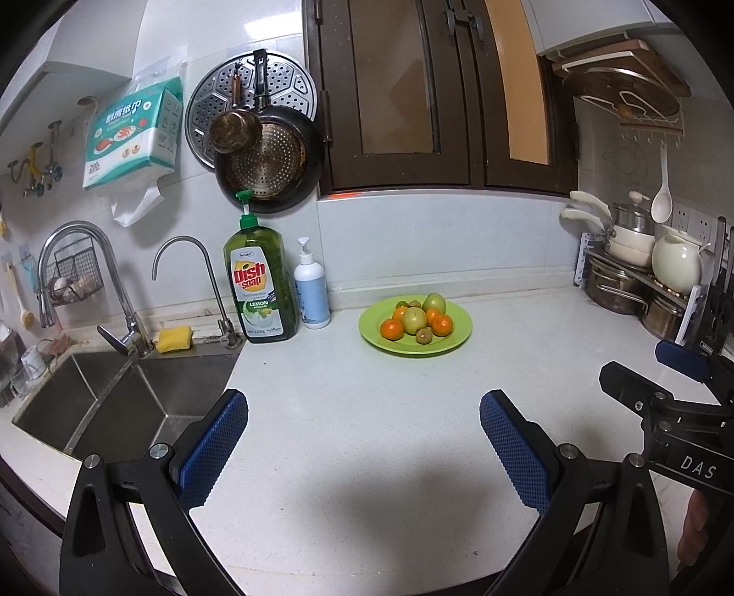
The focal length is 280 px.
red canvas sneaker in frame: nope
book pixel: no book in this image
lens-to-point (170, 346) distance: 54.9cm
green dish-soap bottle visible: yep
